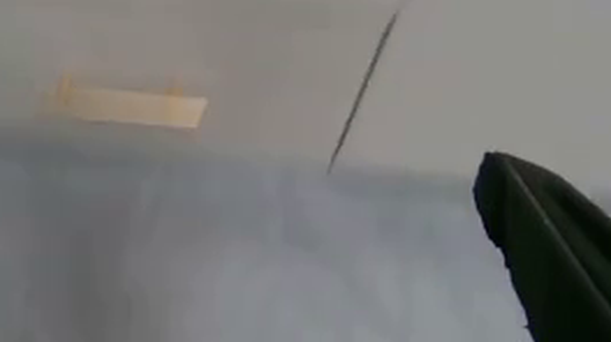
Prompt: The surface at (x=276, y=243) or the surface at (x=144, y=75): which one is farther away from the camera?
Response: surface at (x=276, y=243)

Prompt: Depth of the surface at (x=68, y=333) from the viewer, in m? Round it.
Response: 0.69

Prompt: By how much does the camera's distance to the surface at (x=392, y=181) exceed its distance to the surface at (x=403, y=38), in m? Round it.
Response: 0.19

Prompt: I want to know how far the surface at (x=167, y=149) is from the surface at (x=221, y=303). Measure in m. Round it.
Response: 0.18

